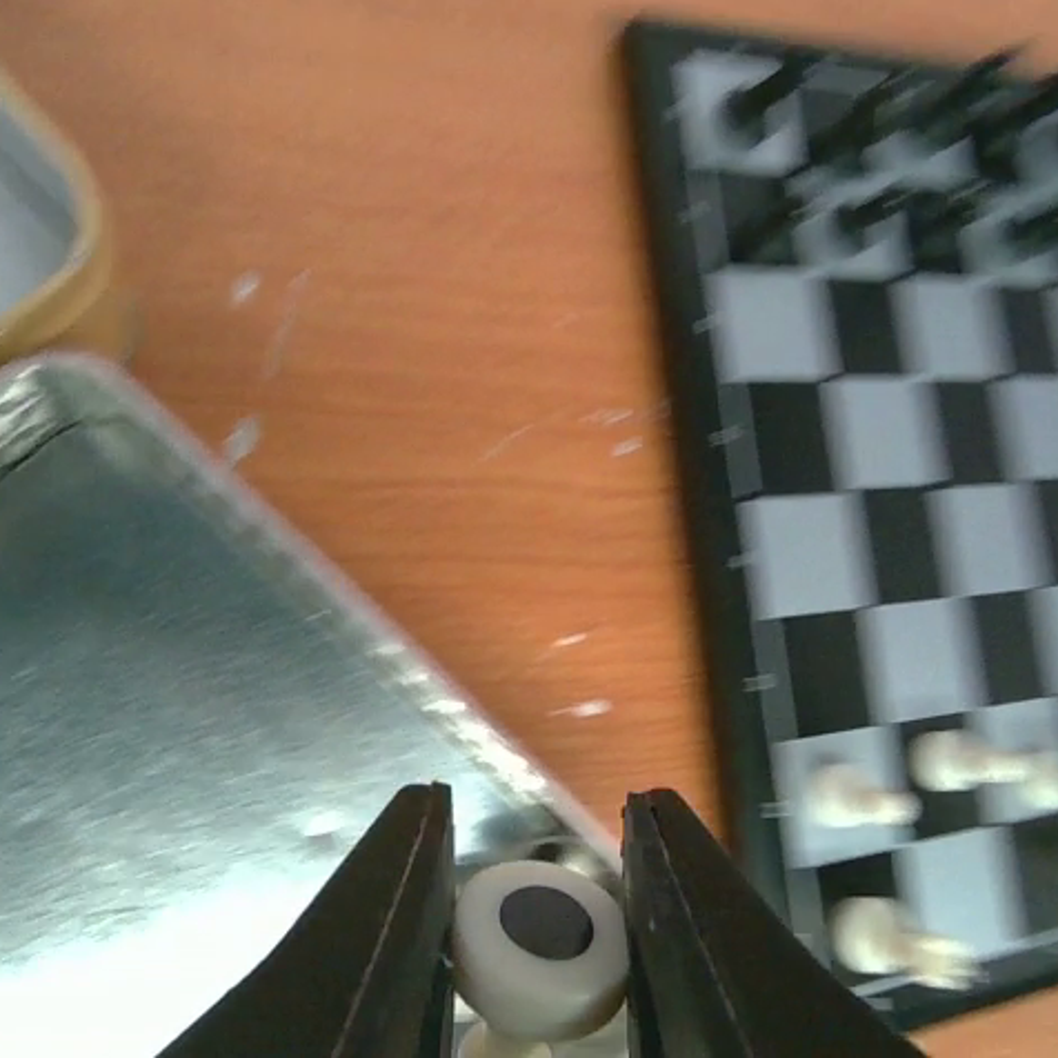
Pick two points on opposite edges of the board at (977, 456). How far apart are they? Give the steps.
Actual span ≈ 28.2 cm
Edges: (929, 62), (1042, 986)
Span in pixels = √((1042 − 929)² + (986 − 62)²) = 931 px
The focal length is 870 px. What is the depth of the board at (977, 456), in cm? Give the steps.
Distance from the camera = focal length × actual span / span in pixels = 870 × 28.2 / 931 = 26.4 cm
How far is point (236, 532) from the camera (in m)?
0.201
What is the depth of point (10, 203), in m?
0.197
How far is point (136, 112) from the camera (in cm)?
21.2
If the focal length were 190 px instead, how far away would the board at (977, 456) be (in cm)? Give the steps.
Distance from the camera = focal length × actual span / span in pixels = 190 × 28.2 / 931 = 5.8 cm
